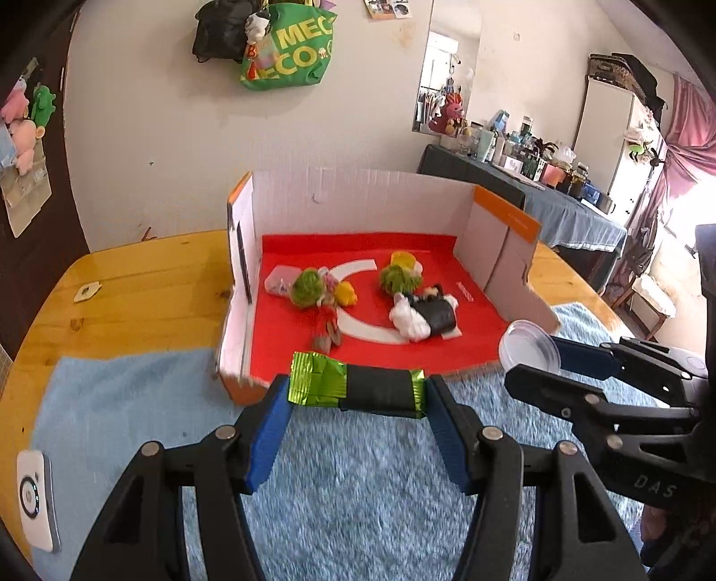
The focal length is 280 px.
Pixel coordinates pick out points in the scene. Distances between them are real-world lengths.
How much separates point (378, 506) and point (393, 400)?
9.0 centimetres

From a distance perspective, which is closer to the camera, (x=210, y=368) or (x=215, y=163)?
(x=210, y=368)

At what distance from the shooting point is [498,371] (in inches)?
8.86

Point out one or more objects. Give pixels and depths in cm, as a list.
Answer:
- green-and-black foil packet (358, 387): 11.3 cm
- blue rug (358, 483): 15.0 cm

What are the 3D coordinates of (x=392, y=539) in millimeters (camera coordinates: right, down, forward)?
(20, 139, 123)

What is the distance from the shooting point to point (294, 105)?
2.935 feet

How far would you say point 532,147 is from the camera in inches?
42.74

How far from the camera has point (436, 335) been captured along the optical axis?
24.4cm

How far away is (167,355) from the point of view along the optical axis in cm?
19.6

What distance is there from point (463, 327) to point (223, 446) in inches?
9.49

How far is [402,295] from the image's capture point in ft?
0.85

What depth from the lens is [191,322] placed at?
238mm

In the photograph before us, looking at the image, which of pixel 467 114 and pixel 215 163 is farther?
pixel 467 114

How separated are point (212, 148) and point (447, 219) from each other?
110.9 centimetres

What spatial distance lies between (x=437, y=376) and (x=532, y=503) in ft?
0.49

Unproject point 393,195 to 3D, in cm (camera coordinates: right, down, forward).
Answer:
(4.1, -13.9, 30.8)

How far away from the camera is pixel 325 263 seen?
0.32 metres

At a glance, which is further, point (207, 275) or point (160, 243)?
point (160, 243)
